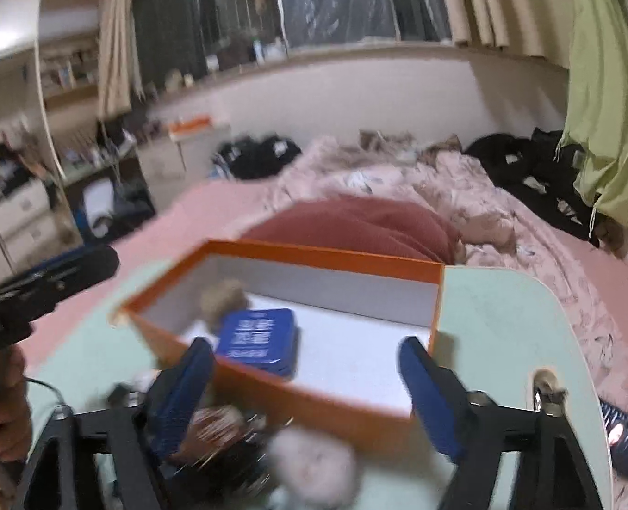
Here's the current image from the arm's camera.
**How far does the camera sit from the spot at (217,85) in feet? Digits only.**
4.5

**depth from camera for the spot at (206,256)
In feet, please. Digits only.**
1.0

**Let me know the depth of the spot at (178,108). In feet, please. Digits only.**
5.0

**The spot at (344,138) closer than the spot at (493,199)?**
no

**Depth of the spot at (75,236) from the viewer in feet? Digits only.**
4.6

